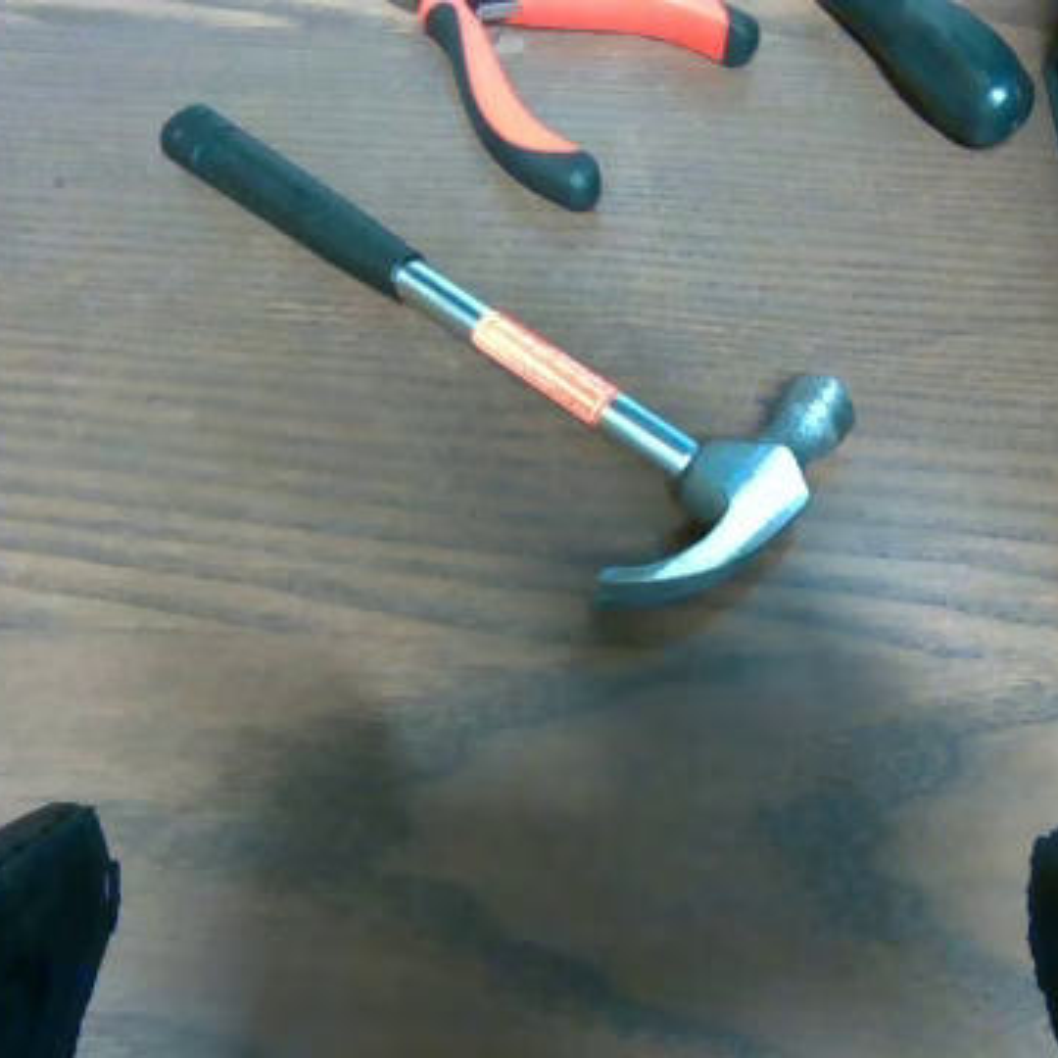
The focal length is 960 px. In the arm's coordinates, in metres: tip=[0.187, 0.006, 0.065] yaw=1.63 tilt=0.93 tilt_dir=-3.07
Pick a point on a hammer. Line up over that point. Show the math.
Hammer: pixel (742, 489)
Going straight down, the gripper lands at: (575, 932)
Gap right in the picture ≈ 0.032 m
Gap up in the picture ≈ 0.076 m
Picture right, in the arm's axes = (cos(yaw), sin(yaw)) = (cos(1.63), sin(1.63)) = (-0.059, 0.998)
Picture up, in the arm's axes = (-sin(yaw), cos(yaw)) = (-0.998, -0.059)
Move = gap right * picture right + gap up * picture up = 0.032 * (-0.059, 0.998) + 0.076 * (-0.998, -0.059) = (-0.078, 0.027) m
Goal = tip + move = (0.187, 0.006) + (-0.078, 0.027) = (0.109, 0.033) m
Length of the move = sqrt((-0.078)^2 + 0.027^2) = 0.083 m
Lined up before the move (within 0.02 m)? 0.083 >= 0.02, so no
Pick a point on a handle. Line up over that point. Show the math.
Handle: pixel (213, 148)
Going straight down, the gripper lands at: (575, 932)
Gap right in the picture ≈ -0.091 m
Gap up in the picture ≈ 0.176 m
Picture right, in the arm's axes = (cos(yaw), sin(yaw)) = (cos(1.63), sin(1.63)) = (-0.059, 0.998)
Picture up, in the arm's axes = (-sin(yaw), cos(yaw)) = (-0.998, -0.059)
Move = gap right * picture right + gap up * picture up = -0.091 * (-0.059, 0.998) + 0.176 * (-0.998, -0.059) = (-0.170, -0.101) m
Goal = tip + move = (0.187, 0.006) + (-0.170, -0.101) = (0.017, -0.095) m
Length of the move = sqrt((-0.170)^2 + (-0.101)^2) = 0.198 m
Lined up before the move (within 0.02 m)? 0.198 >= 0.02, so no
